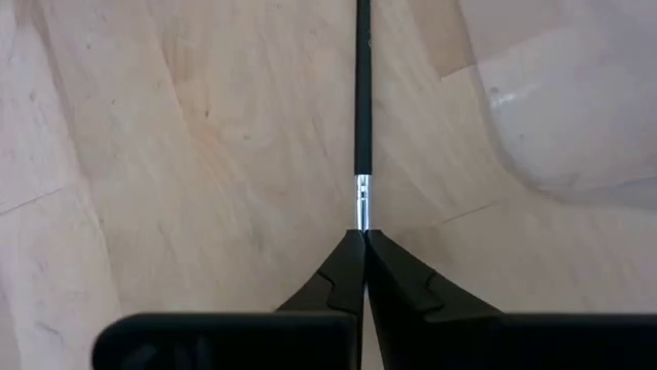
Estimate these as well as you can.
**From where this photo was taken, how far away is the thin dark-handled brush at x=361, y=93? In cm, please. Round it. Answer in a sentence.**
The thin dark-handled brush at x=361, y=93 is at a depth of 9 cm.

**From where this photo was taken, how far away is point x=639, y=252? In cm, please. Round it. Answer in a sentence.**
Point x=639, y=252 is at a depth of 8 cm.

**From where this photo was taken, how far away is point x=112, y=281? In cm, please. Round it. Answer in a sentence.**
Point x=112, y=281 is at a depth of 10 cm.

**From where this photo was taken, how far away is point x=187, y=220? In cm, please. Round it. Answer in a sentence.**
Point x=187, y=220 is at a depth of 9 cm.

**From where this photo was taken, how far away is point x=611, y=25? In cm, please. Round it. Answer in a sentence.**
Point x=611, y=25 is at a depth of 8 cm.

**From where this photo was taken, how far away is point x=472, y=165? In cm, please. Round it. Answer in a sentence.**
Point x=472, y=165 is at a depth of 9 cm.

